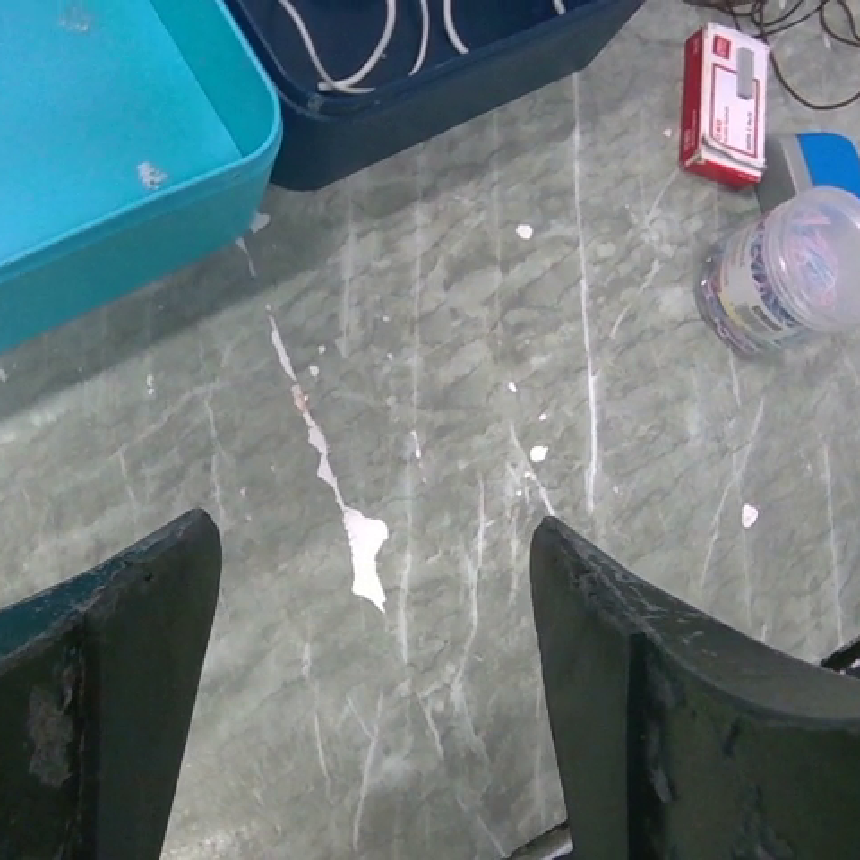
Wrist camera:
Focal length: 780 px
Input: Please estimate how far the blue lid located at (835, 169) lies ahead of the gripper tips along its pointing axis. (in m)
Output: 0.25 m.
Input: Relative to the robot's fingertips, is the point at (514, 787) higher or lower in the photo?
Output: Lower.
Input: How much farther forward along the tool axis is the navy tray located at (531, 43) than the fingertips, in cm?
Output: 21 cm.
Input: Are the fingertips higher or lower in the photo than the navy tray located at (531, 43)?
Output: Lower.
